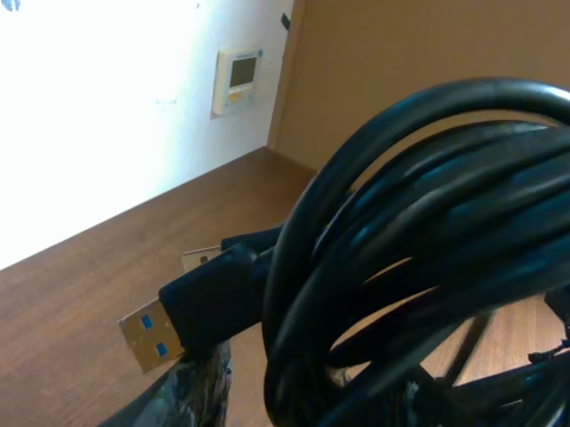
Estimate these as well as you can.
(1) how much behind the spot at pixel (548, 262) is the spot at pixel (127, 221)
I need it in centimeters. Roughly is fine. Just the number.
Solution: 62
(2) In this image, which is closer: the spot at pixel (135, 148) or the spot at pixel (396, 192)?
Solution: spot at pixel (396, 192)
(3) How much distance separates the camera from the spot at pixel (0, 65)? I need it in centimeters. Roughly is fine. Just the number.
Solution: 43
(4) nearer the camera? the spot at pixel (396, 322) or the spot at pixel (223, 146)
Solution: spot at pixel (396, 322)
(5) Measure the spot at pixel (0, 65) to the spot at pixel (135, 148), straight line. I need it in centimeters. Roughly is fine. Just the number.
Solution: 23
